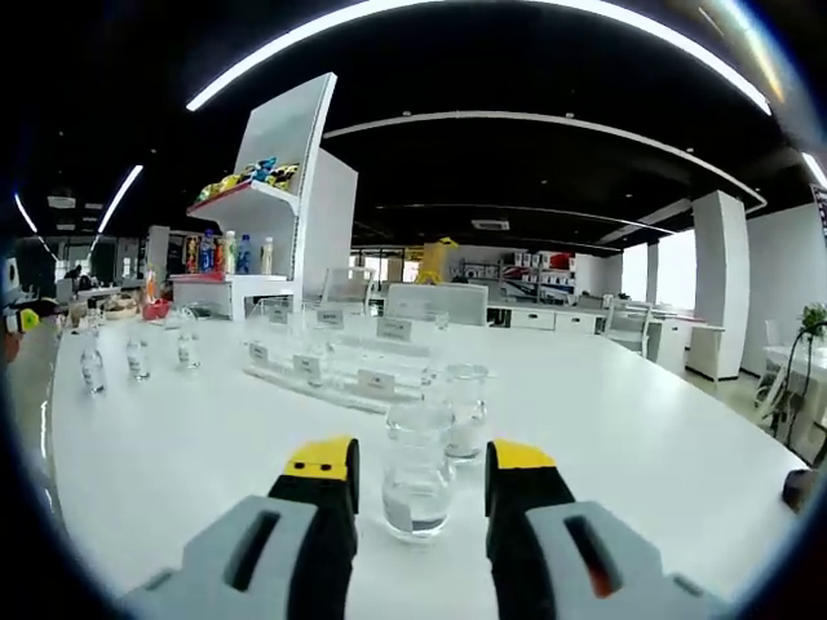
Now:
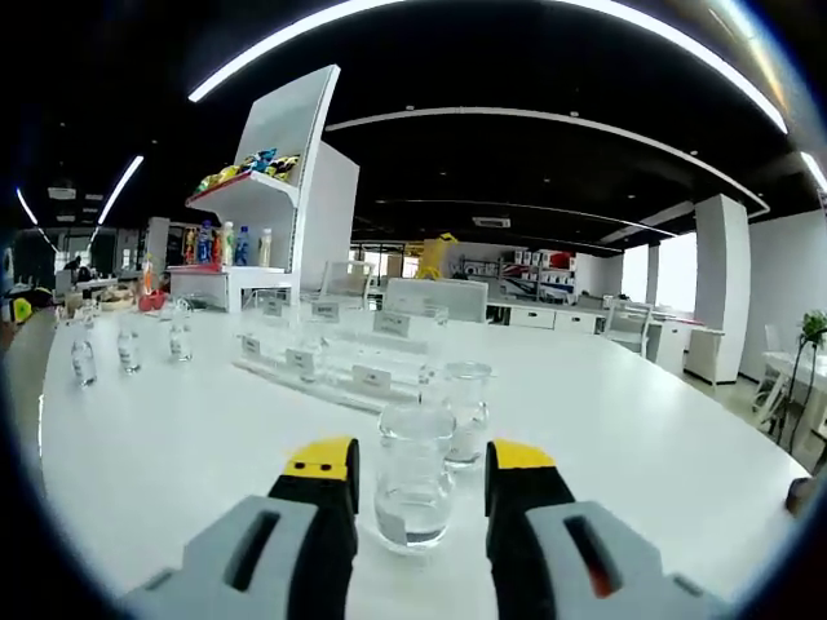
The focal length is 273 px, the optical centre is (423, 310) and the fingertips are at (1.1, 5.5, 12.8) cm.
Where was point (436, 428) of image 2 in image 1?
[437, 422]
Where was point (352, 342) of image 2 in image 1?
[356, 348]
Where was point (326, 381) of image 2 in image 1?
[333, 385]
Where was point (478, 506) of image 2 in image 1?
[478, 502]
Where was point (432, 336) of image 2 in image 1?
[433, 340]
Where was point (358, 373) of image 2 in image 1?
[363, 377]
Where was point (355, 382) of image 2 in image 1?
[361, 386]
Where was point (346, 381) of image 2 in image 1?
[352, 385]
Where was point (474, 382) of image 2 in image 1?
[473, 382]
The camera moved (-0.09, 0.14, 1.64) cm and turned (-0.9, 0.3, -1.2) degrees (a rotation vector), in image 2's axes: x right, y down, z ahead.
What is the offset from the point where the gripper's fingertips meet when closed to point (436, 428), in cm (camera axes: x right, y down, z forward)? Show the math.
Match in image 1: (437, 422)
Lens distortion: too large to triangulate
Estimated depth ≈ 11.4 cm
Right of the camera ≈ 0.6 cm
Down from the camera ≈ 5.3 cm
Offset = (right, down, depth) − fingertips = (0.6, 5.3, 11.4) − (1.1, 5.5, 12.8) = (-0.5, -0.2, -1.4) cm
Would closing now pinch that exact spot? yes
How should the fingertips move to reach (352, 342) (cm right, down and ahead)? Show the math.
Match in image 1: (356, 348)
Lens distortion: small
Corrected for the turn = (356, 348) rotated by (0.9, -0.3, 1.2) degrees = (354, 342)
Shift in x = 354 − 352 = 2 px, too small to triangulate
Estimated depth ≈ 34.4 cm
Right of the camera ≈ -9.2 cm
Down from the camera ≈ 4.2 cm
Offset = (right, down, depth) − fingertips = (-9.2, 4.2, 34.4) − (1.1, 5.5, 12.8) = (-10.3, -1.3, 21.6) cm
Would closing now pinch that exact spot? no
